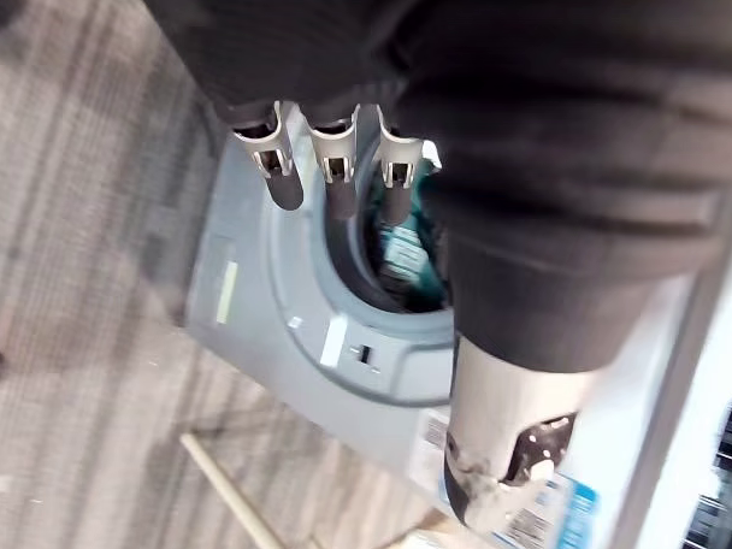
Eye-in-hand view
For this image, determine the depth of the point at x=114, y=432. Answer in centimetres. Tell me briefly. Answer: Maybe 60.0 centimeters.
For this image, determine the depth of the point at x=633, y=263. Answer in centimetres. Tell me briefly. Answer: Maybe 4.7 centimeters.
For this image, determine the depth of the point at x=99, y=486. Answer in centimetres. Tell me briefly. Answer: Maybe 60.3 centimeters.
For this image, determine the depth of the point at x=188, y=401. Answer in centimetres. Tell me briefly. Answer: Maybe 66.0 centimeters.
